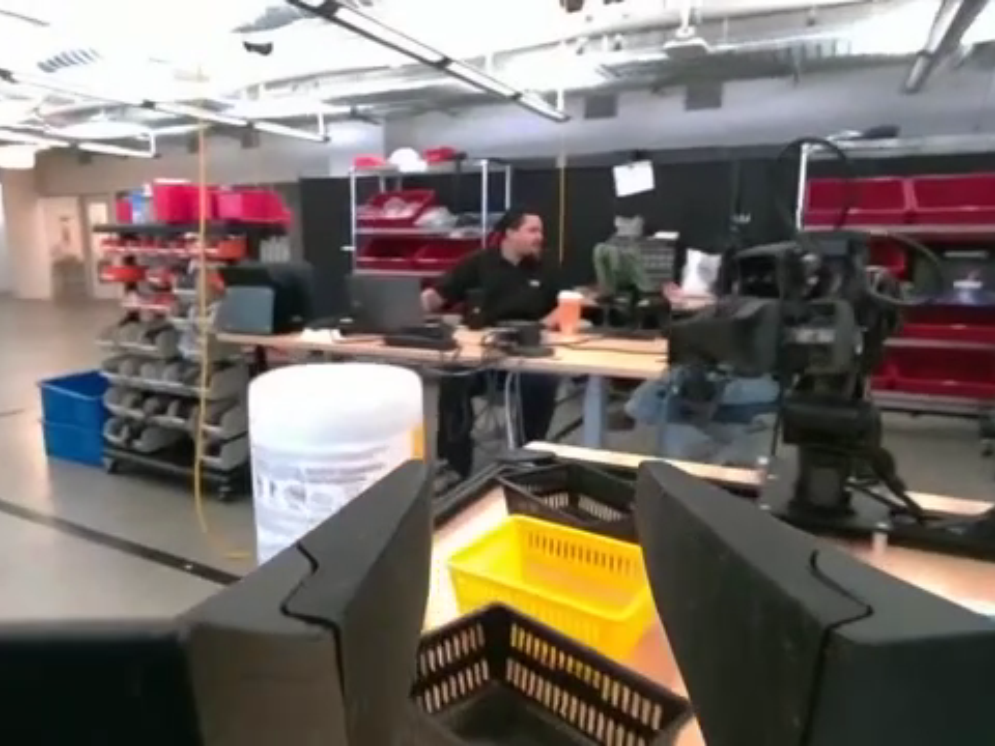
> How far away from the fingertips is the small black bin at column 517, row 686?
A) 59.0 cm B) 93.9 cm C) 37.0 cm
C)
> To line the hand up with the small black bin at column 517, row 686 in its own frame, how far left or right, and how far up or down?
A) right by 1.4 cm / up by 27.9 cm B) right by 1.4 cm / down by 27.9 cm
B)
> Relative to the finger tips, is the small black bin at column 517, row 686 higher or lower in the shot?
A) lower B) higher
A)
